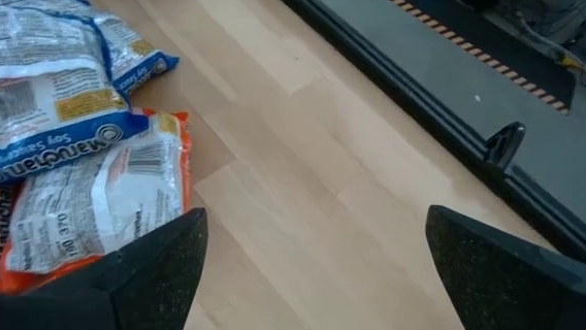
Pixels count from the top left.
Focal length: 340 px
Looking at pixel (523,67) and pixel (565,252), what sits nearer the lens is pixel (565,252).
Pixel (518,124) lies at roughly 353 mm from the camera.
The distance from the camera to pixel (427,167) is 342 mm.
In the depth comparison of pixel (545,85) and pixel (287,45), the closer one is pixel (287,45).
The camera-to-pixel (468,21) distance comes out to 2233 mm.
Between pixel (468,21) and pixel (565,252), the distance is 2351 mm.
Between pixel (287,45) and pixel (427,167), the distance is 203 mm.
